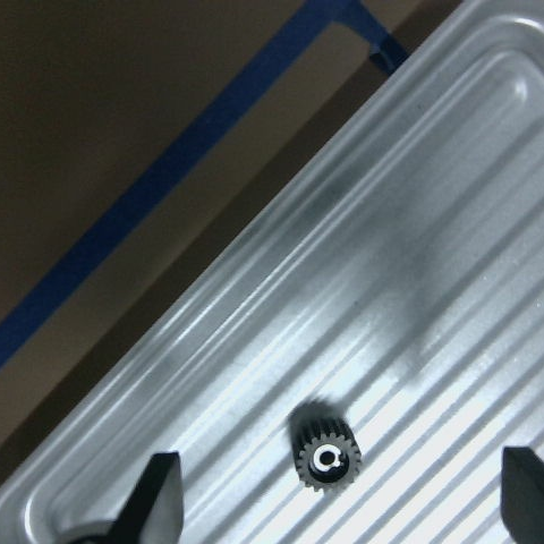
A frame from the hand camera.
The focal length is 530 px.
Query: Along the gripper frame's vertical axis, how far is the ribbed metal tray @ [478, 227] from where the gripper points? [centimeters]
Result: 7.0 up
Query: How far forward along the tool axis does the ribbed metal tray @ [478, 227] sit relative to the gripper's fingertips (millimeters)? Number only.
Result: 21
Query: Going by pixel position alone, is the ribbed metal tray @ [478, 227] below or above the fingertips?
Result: above
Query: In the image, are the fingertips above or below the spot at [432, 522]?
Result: above
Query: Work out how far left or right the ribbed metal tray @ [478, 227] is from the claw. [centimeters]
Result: 4.7 right
